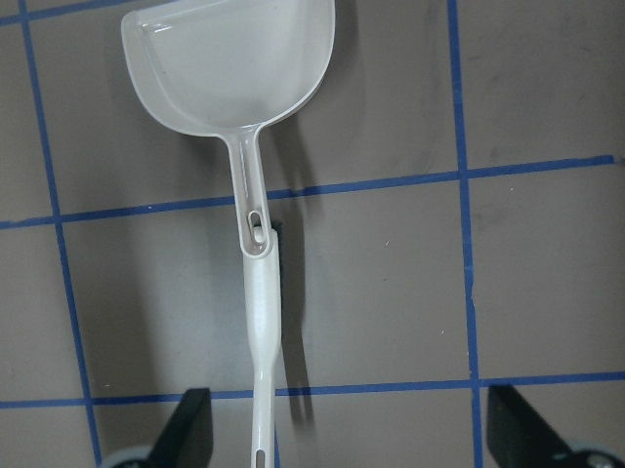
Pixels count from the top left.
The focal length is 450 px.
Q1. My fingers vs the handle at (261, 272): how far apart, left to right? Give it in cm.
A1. left: 7.1

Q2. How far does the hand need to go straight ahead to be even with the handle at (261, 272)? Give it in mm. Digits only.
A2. 315

